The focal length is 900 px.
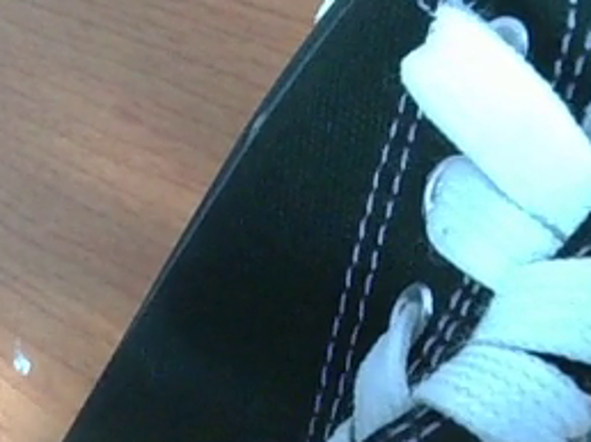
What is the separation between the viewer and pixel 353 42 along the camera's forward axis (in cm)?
12.8

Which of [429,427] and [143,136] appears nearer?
[429,427]

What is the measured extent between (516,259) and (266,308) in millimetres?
43

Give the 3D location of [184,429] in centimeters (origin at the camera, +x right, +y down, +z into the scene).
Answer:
(-1.6, 3.0, 12.7)

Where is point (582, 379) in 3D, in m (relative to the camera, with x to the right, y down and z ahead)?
(0.027, 0.015, 0.087)

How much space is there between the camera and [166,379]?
13.0 cm

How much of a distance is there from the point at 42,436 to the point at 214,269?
64 millimetres

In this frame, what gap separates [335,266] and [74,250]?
0.07m

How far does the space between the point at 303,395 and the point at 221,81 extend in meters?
0.07

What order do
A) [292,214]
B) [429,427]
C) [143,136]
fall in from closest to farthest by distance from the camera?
[429,427] < [292,214] < [143,136]

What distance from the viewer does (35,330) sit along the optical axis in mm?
176

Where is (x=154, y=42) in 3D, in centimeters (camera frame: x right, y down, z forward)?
(-2.8, -3.6, 18.0)

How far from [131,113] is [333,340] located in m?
0.08

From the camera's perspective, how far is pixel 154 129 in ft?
0.57

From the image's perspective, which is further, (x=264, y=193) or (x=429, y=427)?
(x=264, y=193)

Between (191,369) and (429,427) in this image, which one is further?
(191,369)

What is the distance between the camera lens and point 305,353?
0.12 meters

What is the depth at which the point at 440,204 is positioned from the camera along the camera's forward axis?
0.10 meters

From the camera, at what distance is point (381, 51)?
0.12 m

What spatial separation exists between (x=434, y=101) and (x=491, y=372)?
31 mm

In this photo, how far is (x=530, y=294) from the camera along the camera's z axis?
8.8 cm

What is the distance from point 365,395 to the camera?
0.331 ft

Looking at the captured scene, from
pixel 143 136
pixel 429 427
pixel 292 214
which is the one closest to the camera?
pixel 429 427
